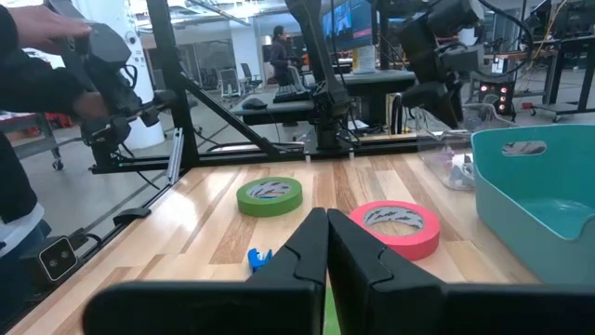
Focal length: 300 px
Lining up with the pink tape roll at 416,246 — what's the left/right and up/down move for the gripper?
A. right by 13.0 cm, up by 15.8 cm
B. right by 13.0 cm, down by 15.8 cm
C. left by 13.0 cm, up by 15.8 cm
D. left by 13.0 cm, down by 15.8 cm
B

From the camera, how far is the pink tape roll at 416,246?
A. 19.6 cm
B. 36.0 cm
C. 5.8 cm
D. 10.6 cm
B

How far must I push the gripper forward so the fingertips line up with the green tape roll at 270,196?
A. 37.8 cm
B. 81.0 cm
A

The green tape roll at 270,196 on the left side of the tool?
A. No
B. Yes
B

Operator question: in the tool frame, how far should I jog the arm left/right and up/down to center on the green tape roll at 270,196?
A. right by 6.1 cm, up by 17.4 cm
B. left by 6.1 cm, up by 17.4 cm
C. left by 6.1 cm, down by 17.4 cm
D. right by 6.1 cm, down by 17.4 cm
C

